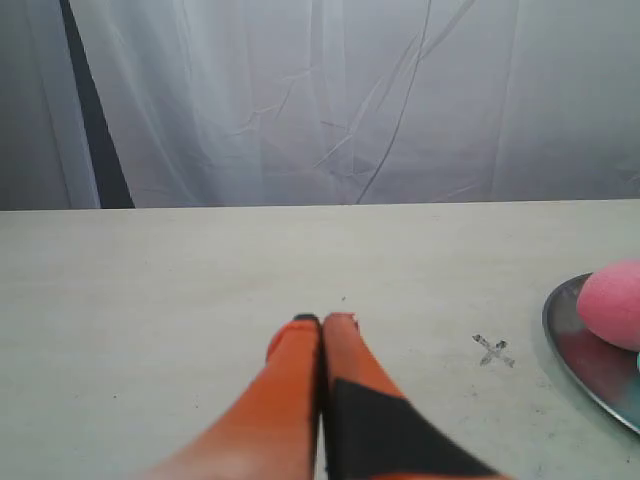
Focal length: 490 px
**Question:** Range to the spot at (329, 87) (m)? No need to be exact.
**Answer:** 0.79 m.

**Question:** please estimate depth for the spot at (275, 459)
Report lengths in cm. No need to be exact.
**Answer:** 6 cm.

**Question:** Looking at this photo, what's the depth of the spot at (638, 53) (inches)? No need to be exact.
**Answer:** 30 in.

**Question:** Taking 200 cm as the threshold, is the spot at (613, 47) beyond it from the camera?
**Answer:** No.

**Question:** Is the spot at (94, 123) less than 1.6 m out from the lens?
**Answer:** Yes.

